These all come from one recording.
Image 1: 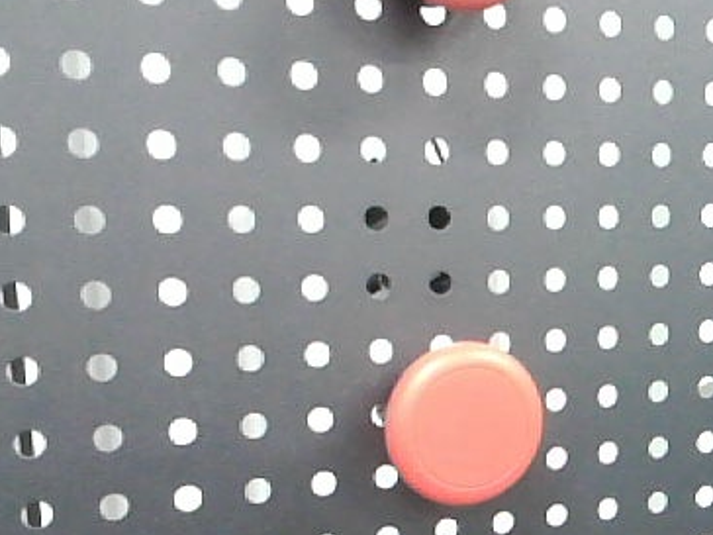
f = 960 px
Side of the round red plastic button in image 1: right.
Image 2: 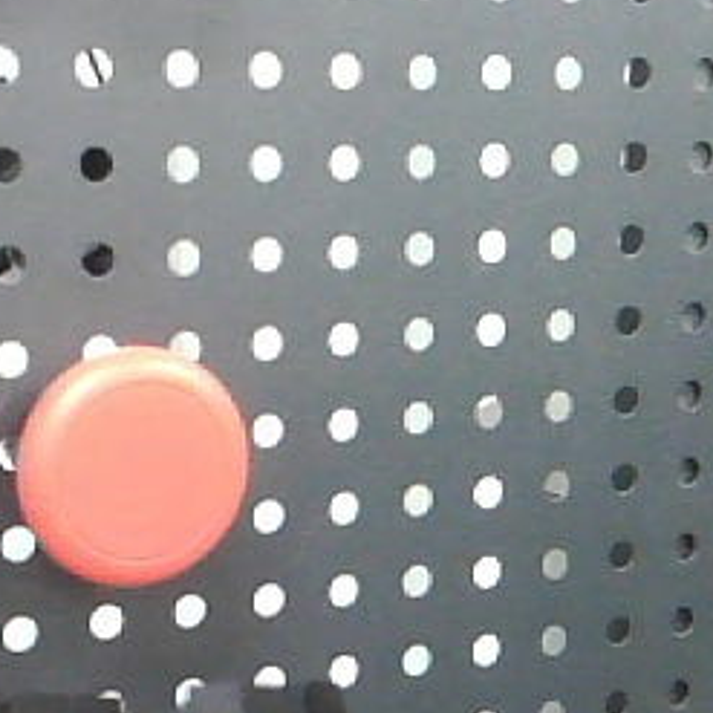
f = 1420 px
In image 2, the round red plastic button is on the left.
